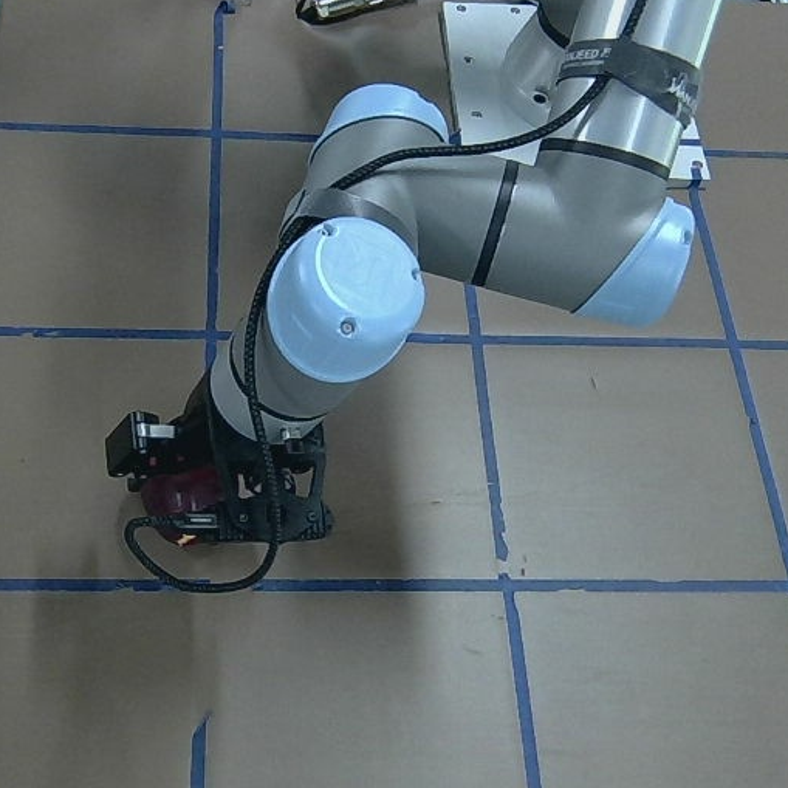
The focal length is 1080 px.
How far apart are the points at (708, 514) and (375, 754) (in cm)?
35.1
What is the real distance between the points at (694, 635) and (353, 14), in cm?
73.4
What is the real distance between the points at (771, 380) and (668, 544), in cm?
20.4
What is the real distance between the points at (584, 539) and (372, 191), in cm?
42.0
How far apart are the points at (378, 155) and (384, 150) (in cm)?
0.5
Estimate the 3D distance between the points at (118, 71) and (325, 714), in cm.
70.6
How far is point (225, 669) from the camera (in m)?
0.820
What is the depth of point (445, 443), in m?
0.932
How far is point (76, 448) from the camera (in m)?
0.910
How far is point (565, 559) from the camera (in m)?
0.875
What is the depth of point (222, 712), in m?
0.801
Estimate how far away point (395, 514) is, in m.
0.894
